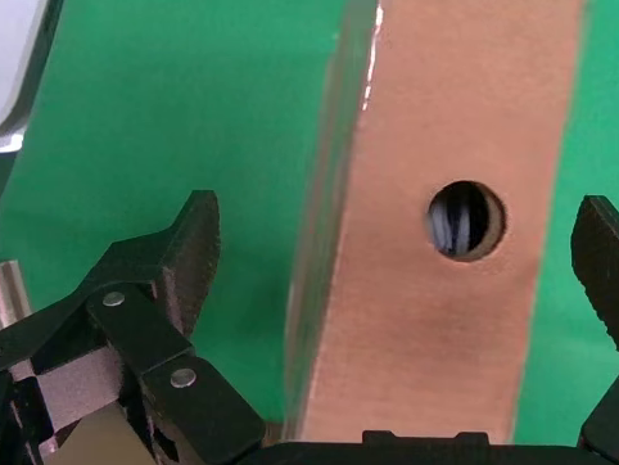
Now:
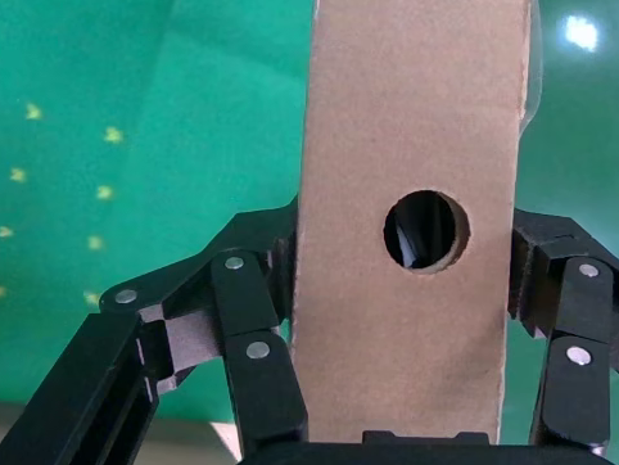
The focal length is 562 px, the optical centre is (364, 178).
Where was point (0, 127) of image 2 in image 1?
[286, 58]
